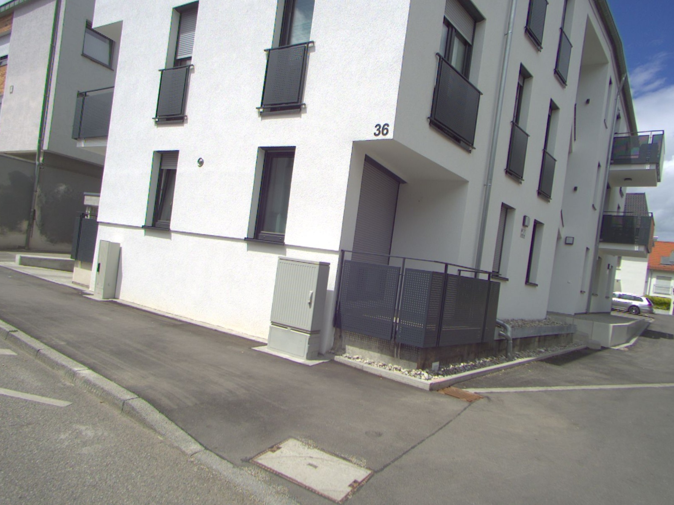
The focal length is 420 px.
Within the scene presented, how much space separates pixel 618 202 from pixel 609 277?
12.6 ft

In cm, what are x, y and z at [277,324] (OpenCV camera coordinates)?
(-88, 104, 616)

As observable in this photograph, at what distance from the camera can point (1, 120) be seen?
1778 centimetres

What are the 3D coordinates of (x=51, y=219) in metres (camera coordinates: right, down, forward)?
(-11.48, -1.30, 16.29)

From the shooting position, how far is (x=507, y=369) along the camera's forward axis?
23.7 ft

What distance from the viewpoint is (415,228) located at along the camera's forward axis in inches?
331

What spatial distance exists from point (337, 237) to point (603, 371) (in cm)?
617

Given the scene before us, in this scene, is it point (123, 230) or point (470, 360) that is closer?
point (470, 360)

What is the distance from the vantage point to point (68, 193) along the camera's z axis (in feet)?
55.1

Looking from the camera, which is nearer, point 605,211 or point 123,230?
point 123,230

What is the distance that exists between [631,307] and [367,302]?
111 feet

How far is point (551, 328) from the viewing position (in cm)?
995

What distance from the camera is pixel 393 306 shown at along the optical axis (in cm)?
584

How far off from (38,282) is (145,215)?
3.72 m

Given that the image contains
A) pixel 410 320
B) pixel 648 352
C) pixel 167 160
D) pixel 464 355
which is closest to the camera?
pixel 410 320

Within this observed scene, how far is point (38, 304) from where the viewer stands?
288 inches

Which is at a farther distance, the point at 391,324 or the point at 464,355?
the point at 464,355

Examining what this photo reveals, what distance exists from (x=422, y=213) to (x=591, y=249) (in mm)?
10511

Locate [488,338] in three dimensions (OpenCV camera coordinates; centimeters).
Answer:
(257, 140, 713)

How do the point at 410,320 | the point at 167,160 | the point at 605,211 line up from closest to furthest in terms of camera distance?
1. the point at 410,320
2. the point at 167,160
3. the point at 605,211

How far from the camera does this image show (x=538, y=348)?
9392 millimetres

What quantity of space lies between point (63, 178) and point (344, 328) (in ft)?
51.8

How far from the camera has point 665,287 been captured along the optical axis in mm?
60172
